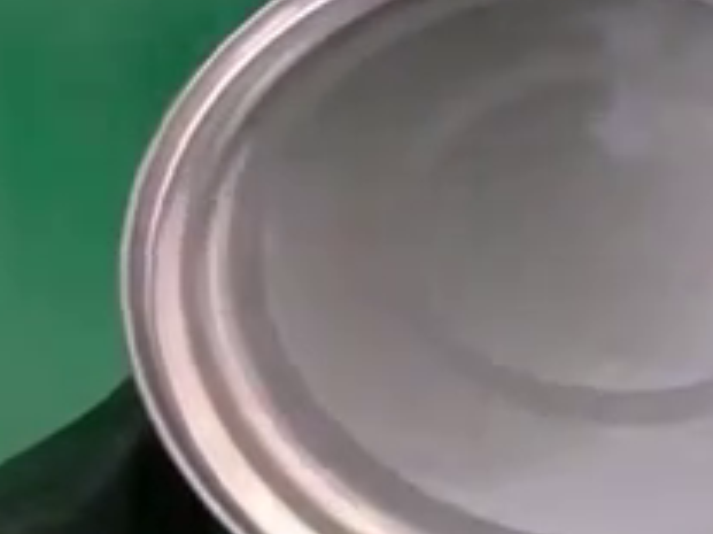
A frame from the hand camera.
(1) Judging from the image, how far is the surface at column 401, row 356 from the flat round silver-lidded metal tin at column 621, row 304? Reply in plain English.
Solution: About 1.8 centimeters, straight-line.
(2) depth from camera for the flat round silver-lidded metal tin at column 621, row 304
Reply in plain English.
Solution: About 8.7 centimeters.
(3) I'd like the distance from the camera to the surface at column 394, row 98. Reply in plain English.
Solution: The camera is 10.0 centimeters from the surface at column 394, row 98.
(4) How much distance lies between the surface at column 94, row 366 and the surface at column 439, row 304, point to point? Reply in plain English.
Solution: Roughly 5.7 centimeters in a straight line.
